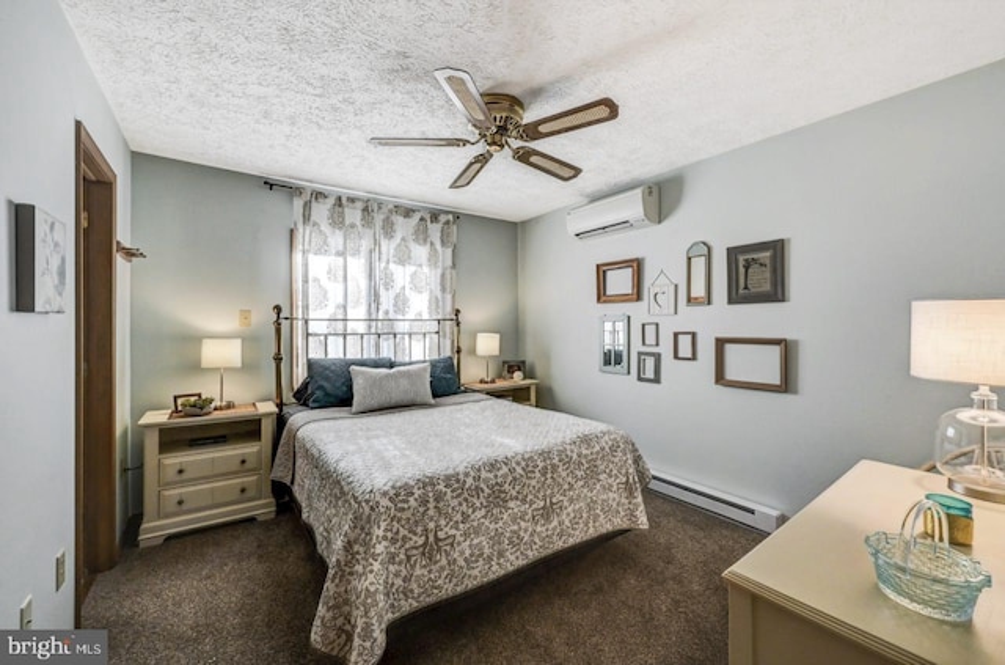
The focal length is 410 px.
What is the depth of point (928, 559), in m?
0.87
